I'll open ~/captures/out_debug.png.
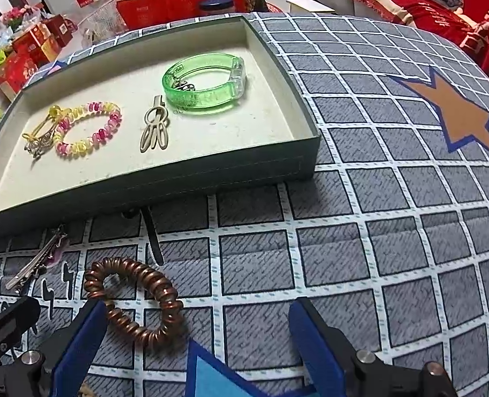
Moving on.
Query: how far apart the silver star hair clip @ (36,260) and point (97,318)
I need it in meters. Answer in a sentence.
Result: It comes to 0.098 metres.
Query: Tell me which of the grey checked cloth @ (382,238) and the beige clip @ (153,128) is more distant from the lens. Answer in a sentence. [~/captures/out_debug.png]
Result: The beige clip is deeper.
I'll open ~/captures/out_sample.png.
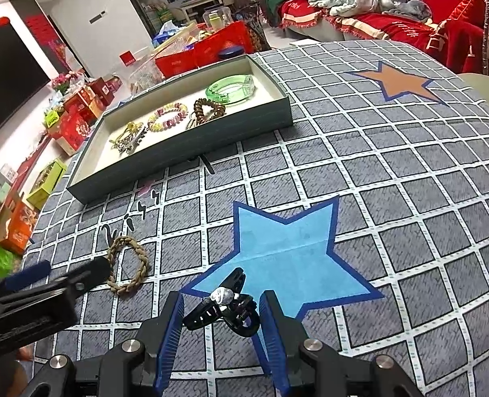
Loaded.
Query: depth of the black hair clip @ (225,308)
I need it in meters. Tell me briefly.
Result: Depth: 0.105 metres.
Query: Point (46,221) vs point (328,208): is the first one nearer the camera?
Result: no
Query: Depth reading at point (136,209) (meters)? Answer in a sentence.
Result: The depth is 0.245 metres.
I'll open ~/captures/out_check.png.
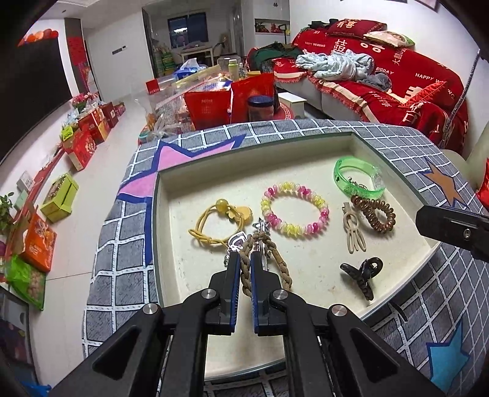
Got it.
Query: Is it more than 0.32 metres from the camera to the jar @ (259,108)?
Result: yes
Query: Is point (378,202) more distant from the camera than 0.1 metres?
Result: yes
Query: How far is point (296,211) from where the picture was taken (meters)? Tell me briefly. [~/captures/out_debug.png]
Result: Somewhere near 0.158 metres.
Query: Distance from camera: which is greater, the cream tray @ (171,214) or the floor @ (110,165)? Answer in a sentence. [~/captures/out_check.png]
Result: That would be the floor.
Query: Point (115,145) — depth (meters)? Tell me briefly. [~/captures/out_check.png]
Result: Roughly 1.582 metres from the viewpoint.
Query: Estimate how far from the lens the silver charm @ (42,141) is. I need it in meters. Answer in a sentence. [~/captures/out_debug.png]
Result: That's 0.211 metres.
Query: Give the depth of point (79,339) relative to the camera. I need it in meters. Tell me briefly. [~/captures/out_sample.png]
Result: Roughly 0.161 metres.
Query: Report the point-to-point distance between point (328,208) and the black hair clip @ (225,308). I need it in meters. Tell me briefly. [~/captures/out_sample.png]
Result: Just about 0.119 metres.
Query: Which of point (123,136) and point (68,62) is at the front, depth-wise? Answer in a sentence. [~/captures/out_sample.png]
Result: That would be point (123,136).
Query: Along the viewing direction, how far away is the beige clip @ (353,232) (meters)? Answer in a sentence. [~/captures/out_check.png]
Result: It's about 0.168 metres away.
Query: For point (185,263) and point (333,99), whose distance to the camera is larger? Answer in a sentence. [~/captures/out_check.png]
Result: That's point (333,99).
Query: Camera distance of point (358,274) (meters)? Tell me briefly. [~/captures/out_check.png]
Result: Close to 0.131 metres.
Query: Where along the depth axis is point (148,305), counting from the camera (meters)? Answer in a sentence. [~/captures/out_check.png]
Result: That's 0.067 metres.
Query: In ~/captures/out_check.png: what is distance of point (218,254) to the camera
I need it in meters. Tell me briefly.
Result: Approximately 0.169 metres.
